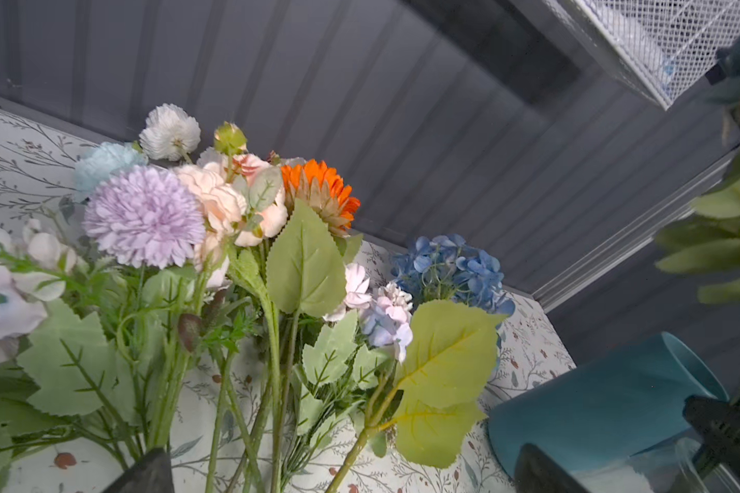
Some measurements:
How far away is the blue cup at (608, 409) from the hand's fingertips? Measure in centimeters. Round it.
approx. 37 cm

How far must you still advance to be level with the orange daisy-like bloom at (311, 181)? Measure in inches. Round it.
approx. 10 in

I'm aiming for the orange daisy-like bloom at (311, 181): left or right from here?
left

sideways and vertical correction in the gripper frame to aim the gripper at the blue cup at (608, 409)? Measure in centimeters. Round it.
26 cm right, 18 cm down

